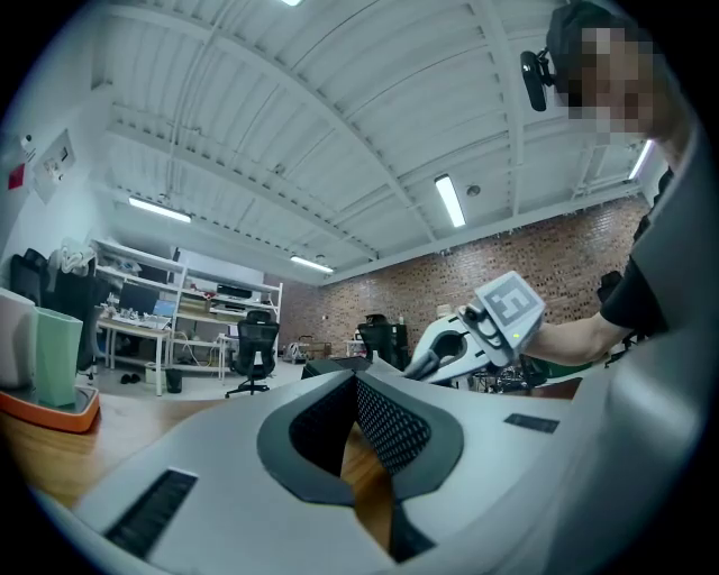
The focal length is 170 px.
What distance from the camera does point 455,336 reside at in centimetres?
20.5

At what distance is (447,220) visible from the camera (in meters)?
3.018

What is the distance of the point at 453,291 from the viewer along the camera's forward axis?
304.1 cm

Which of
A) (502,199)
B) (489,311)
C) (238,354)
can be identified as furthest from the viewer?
(502,199)

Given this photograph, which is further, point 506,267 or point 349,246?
point 349,246

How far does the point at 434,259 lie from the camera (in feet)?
11.204

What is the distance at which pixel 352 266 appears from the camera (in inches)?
196.21

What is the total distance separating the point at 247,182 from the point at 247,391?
2.856 metres

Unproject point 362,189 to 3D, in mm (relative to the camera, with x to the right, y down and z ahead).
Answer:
(70, -1456, 2359)

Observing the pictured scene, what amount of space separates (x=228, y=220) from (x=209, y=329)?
105.95 inches

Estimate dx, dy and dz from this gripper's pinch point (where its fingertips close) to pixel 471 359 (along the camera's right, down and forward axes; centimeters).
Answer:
(12.8, 3.6, 6.2)

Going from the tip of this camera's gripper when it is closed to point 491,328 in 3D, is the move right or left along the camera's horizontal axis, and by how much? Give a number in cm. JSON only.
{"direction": "right", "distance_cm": 15.3}

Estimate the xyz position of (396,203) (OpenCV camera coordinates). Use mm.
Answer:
(645, -1377, 2658)

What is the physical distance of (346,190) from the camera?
7.756ft

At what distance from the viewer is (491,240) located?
2763mm

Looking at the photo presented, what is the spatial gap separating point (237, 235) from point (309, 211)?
1.769 metres

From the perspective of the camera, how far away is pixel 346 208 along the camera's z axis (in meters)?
2.769

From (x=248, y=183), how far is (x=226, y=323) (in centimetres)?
232.7

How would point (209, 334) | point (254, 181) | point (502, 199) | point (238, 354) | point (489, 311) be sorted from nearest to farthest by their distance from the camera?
point (489, 311), point (238, 354), point (254, 181), point (502, 199), point (209, 334)

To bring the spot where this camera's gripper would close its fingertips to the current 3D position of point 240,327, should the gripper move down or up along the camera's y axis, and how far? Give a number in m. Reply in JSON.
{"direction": "down", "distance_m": 0.411}

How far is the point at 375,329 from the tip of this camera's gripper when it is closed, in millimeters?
2177

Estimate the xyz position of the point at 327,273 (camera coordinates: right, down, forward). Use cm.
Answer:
(-95.9, -37.9, 531.1)

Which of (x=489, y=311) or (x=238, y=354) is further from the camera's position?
(x=238, y=354)

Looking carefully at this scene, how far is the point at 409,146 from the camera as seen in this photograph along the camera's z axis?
1.660 metres

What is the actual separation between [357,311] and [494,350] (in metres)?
4.191

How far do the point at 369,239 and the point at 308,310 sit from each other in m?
3.194
